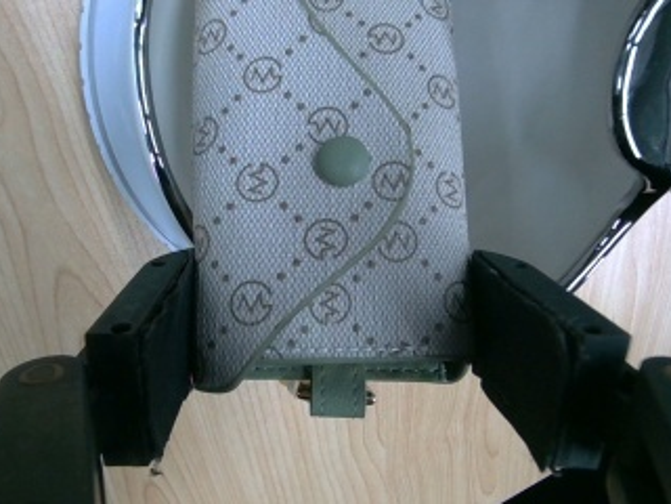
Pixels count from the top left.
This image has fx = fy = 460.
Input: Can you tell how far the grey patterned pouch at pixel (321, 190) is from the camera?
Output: Approx. 81 millimetres
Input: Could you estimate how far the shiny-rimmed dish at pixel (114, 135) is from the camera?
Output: Approx. 142 millimetres
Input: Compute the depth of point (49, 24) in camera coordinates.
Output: Approx. 133 millimetres
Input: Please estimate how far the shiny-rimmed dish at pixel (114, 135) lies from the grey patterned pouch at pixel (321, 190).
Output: Approx. 96 millimetres
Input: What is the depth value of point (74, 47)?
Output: Approx. 138 millimetres
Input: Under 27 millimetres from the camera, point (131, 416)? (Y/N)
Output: N
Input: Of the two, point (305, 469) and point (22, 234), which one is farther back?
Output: Point (305, 469)
